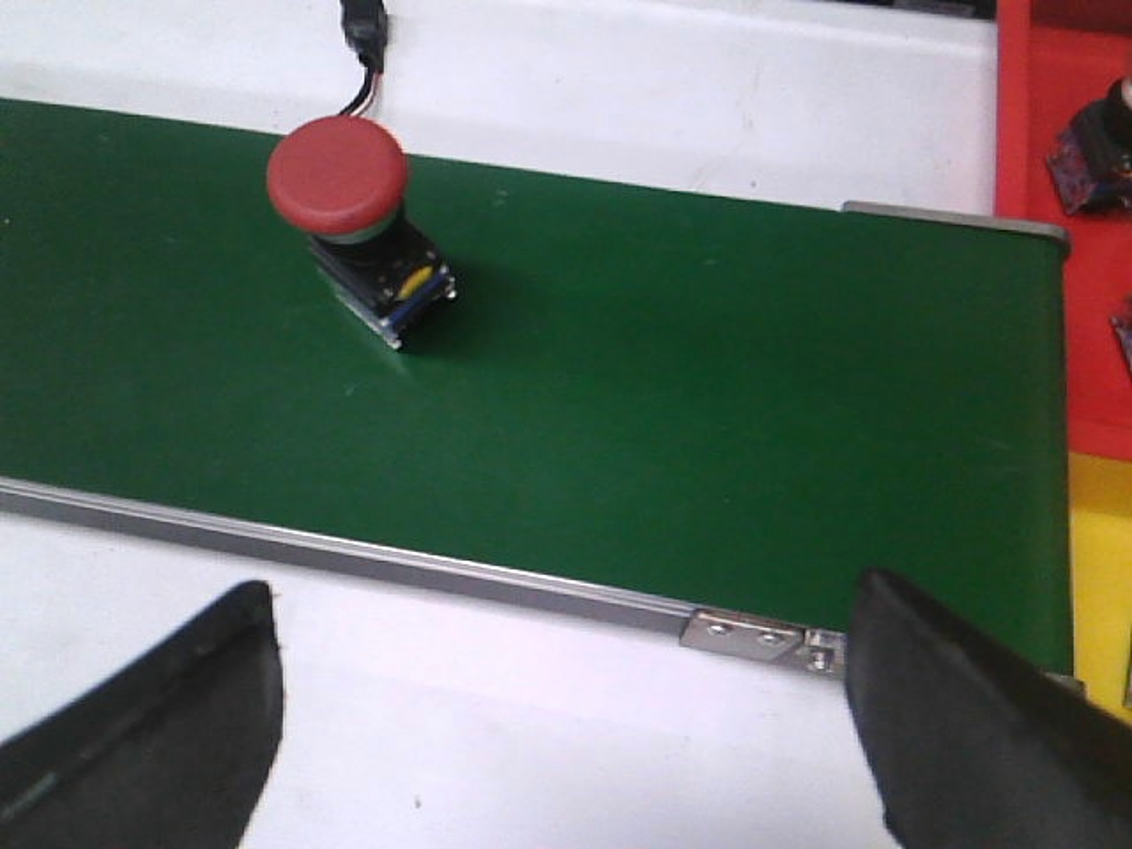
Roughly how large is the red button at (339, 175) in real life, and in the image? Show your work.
Actual size ~ 3.5 cm
Edges: (267, 175), (407, 175)
Apparent size = 407 - 267 = 140 px
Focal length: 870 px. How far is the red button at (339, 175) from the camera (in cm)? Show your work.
Depth = focal length * actual size / apparent size = 870 * 3.5 / 140 = 21.8 cm
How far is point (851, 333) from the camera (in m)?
0.29
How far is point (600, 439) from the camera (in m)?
0.28
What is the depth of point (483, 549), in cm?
27.1
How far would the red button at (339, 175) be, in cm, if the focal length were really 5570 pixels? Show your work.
Depth = focal length * actual size / apparent size = 5570 * 3.5 / 140 = 139.2 cm
